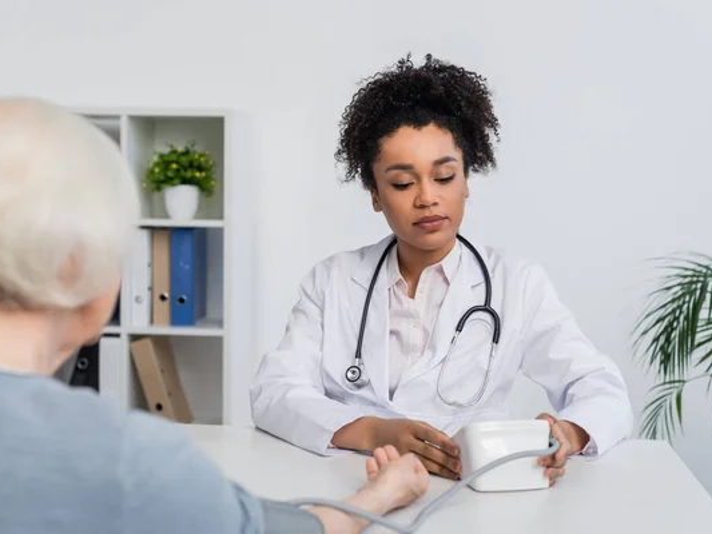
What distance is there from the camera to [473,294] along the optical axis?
1929 mm

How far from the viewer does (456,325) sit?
1887mm

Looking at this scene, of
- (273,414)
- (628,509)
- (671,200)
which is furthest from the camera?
(671,200)

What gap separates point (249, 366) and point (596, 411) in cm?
191

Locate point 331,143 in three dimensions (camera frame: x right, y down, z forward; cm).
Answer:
(-8, -42, 335)

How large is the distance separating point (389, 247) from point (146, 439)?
1.30m

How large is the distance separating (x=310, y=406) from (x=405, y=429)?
0.22 m

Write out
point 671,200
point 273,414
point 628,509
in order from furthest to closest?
point 671,200, point 273,414, point 628,509

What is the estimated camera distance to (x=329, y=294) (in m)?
1.97

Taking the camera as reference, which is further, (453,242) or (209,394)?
(209,394)

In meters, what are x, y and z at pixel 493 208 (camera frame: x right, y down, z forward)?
(0.45, -0.19, 3.26)

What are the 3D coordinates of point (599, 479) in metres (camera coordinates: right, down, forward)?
(0.35, 0.31, 1.43)

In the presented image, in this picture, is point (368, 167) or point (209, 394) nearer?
point (368, 167)

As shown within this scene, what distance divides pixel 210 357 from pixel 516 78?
4.67 feet

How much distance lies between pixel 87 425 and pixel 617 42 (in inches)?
110

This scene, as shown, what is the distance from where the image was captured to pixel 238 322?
3260mm

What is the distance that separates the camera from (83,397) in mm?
780

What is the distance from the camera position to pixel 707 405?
3.23m

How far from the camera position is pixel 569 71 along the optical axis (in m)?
3.22

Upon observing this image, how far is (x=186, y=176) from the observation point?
3.26 metres

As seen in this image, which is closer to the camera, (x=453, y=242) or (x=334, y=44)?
(x=453, y=242)

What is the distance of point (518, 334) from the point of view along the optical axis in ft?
6.14

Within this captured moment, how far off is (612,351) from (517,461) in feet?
6.50
